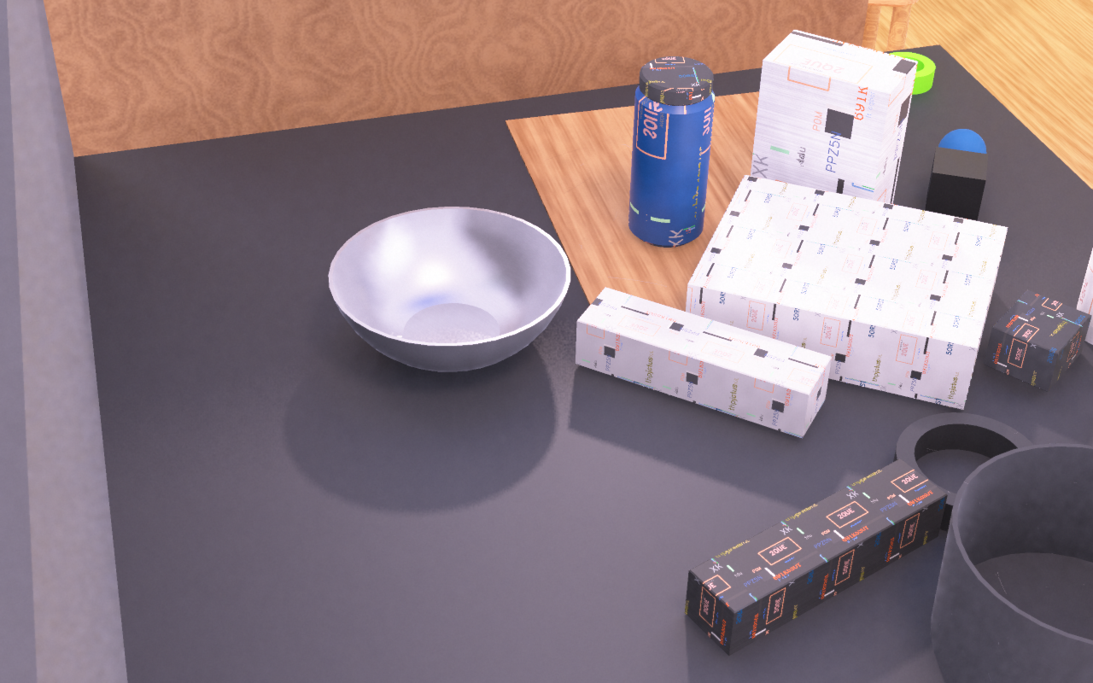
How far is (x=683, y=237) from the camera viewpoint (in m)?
1.30

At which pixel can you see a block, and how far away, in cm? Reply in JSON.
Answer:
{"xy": [956, 183], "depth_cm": 133.5}

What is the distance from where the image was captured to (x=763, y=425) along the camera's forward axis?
1133mm

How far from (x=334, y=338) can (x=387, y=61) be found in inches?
20.99

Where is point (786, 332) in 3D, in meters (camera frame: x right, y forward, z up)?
(0.179, 1.167, 0.007)

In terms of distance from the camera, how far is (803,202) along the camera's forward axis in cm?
126.3

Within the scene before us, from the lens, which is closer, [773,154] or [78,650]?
[78,650]

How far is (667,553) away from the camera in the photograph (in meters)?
1.03

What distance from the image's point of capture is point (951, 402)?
1.15 meters

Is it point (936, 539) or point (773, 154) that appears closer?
point (936, 539)

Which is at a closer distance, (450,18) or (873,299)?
(873,299)

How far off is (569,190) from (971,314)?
39.2 centimetres

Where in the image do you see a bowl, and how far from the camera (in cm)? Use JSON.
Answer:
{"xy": [449, 286], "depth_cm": 125.4}

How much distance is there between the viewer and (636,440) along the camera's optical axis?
1124 millimetres

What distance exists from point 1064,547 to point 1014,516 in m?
0.05

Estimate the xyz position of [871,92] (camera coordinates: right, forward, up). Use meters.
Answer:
(0.254, 1.225, 0.195)

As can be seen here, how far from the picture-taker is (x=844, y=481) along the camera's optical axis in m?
1.09

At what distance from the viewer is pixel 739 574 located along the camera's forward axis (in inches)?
38.01

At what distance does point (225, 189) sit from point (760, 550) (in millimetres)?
635
